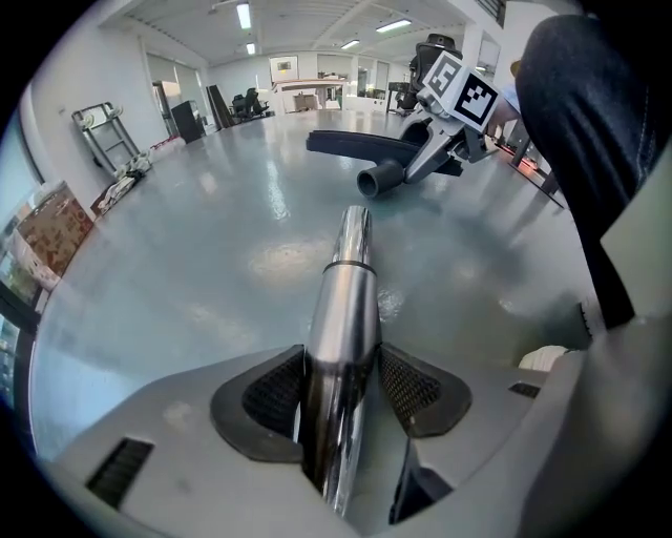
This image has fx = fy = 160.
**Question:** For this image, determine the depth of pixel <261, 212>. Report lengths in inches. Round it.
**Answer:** It's about 8 inches away.

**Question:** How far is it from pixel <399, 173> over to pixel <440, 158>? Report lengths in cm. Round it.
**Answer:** Close to 6 centimeters.

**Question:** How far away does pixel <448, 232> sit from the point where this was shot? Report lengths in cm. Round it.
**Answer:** Roughly 20 centimeters.

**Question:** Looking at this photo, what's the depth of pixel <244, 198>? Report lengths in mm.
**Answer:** Approximately 234 millimeters.

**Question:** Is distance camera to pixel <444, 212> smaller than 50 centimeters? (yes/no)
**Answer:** Yes.

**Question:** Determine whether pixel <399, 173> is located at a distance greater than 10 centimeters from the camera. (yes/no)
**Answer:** Yes.

